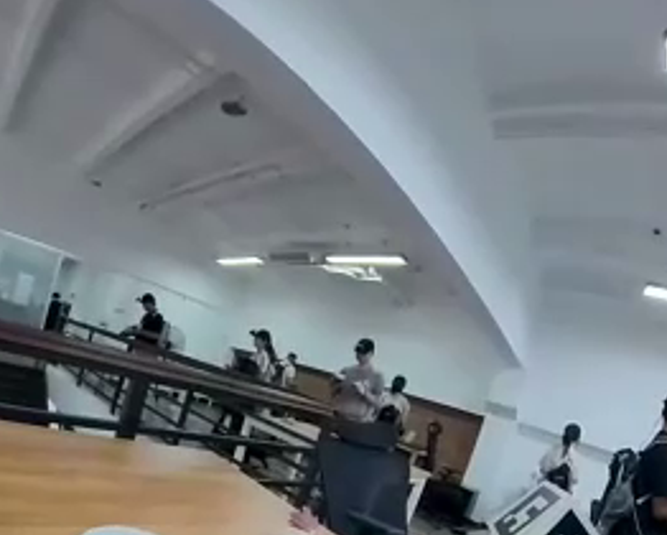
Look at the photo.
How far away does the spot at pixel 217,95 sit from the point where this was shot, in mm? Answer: 3770 mm
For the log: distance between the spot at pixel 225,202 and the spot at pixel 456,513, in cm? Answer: 516.9 cm
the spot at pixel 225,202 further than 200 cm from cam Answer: Yes
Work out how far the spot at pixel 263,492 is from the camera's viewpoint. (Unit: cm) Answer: 86.2 cm
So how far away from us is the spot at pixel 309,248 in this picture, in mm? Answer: 5859 mm
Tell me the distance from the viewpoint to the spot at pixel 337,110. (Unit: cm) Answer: 172.6 cm
